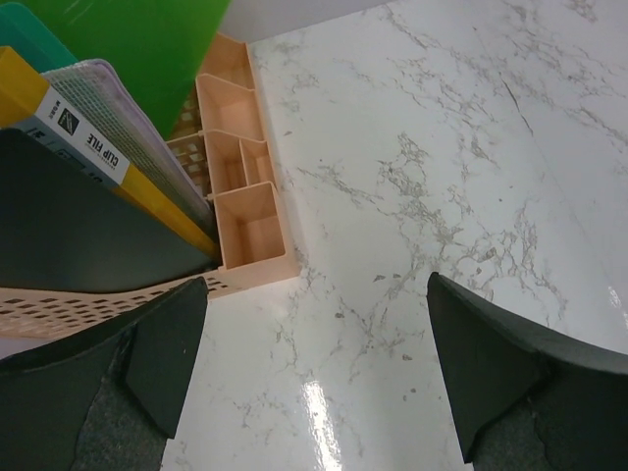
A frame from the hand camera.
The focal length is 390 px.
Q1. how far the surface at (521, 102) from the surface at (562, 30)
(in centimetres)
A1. 13.2cm

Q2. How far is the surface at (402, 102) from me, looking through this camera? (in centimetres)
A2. 51.2cm

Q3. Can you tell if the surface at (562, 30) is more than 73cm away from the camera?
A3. nope

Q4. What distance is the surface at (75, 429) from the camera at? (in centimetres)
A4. 6.9cm

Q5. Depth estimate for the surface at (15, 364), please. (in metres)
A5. 0.068m

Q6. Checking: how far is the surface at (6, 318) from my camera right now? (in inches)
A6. 14.0in

